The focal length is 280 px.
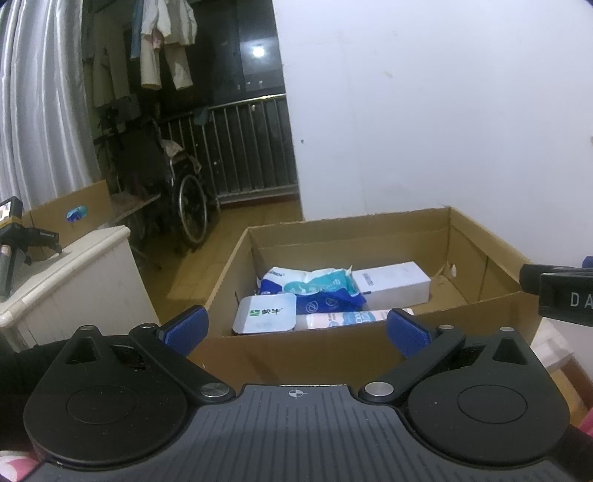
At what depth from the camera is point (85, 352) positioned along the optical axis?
7.2 centimetres

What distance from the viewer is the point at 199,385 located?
0.066 metres

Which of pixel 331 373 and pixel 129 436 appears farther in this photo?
pixel 331 373

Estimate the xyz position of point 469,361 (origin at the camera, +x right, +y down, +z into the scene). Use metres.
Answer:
(0.058, 0.039, 0.081)

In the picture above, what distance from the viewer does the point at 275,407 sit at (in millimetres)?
60

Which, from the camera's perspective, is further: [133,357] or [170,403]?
[133,357]

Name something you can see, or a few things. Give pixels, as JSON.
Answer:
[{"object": "white carton", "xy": [393, 284]}, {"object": "cardboard box", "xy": [334, 356]}]

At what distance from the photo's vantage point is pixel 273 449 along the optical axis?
0.157ft

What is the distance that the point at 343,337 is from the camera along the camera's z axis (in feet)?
0.708

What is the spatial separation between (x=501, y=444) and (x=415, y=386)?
0.098 ft

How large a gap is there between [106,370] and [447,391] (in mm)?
94

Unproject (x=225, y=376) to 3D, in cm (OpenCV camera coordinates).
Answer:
(-7.4, 11.9, 24.1)

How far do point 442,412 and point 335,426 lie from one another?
0.087 feet

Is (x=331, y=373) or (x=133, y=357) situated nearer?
(x=133, y=357)

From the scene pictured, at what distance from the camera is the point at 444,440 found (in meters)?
0.047

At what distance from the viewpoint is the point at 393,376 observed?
0.071m

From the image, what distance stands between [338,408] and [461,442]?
3.1 centimetres

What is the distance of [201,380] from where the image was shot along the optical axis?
0.069 m
